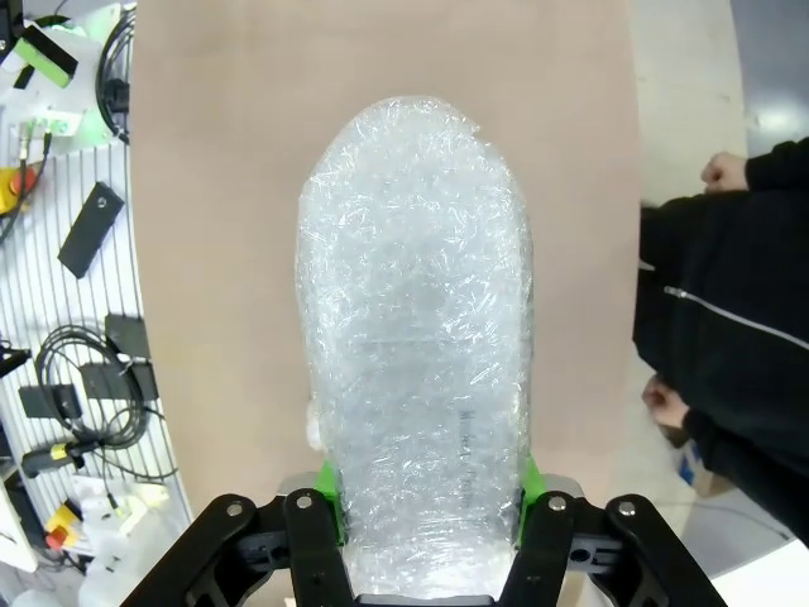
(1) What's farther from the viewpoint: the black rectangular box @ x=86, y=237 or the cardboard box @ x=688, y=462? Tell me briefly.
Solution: Farther: the cardboard box
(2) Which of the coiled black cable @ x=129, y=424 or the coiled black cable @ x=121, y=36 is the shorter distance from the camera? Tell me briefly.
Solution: The coiled black cable @ x=121, y=36 is nearer.
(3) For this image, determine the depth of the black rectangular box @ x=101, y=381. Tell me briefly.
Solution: 25.4 in or so.
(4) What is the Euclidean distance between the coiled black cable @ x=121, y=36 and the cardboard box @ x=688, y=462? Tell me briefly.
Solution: ~89.4 in
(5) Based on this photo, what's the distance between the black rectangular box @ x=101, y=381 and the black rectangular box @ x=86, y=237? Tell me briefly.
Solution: It's about 9.4 in.
